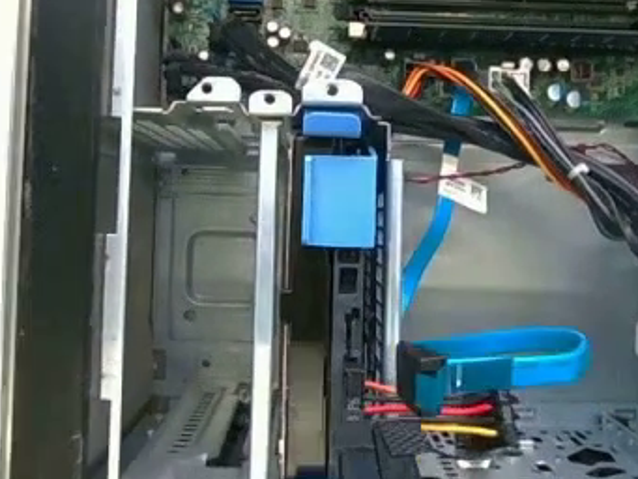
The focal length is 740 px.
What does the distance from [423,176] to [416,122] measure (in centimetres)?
3.9

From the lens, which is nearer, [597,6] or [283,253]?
[283,253]

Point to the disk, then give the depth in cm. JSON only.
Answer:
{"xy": [335, 203], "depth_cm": 21.3}

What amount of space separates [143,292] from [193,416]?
5.9cm

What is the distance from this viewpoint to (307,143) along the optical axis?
216 mm

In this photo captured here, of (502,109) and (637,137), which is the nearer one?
(502,109)

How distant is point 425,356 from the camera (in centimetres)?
18.1

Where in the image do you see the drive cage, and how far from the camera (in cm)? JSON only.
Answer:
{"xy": [191, 332], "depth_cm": 36.8}

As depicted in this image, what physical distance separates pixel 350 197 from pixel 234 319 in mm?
171

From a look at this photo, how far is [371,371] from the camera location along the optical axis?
0.223m

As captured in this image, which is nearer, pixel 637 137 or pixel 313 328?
pixel 313 328

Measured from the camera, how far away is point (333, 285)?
0.219 m

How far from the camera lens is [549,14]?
1.141ft

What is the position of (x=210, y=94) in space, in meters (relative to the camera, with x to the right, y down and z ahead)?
(-0.031, -0.042, 0.210)

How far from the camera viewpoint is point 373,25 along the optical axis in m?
0.326

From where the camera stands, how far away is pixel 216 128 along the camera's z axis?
0.848 feet

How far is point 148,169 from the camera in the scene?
1.130 feet

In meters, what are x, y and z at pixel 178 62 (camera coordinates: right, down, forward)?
(-0.061, -0.077, 0.318)
